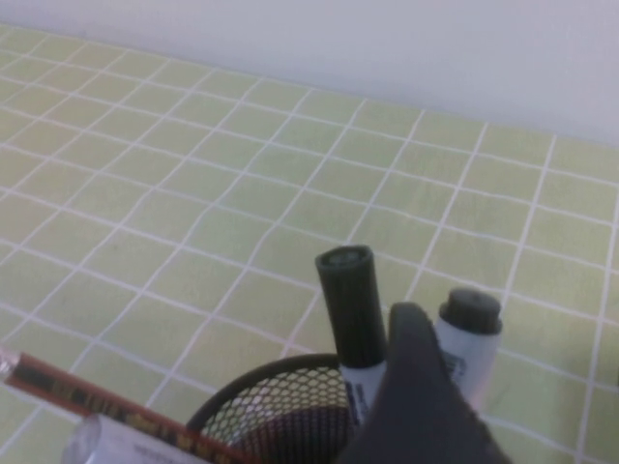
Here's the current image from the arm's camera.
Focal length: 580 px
How far is pixel (196, 108) from where the picture was taken?
Answer: 49.4 cm
What margin of depth does pixel (331, 295) have over pixel (49, 396)?
Answer: 2.4 cm
Guess how far pixel (603, 246) is from the lens.
Answer: 35.6 cm
20 cm — is pixel (524, 320) closer than that to the camera?
Answer: nope
Pixel (524, 449) and pixel (534, 76): which is further from the camera?
Answer: pixel (534, 76)
Checking: how far is pixel (49, 396) from pixel (524, 449)?
Answer: 21.5 cm
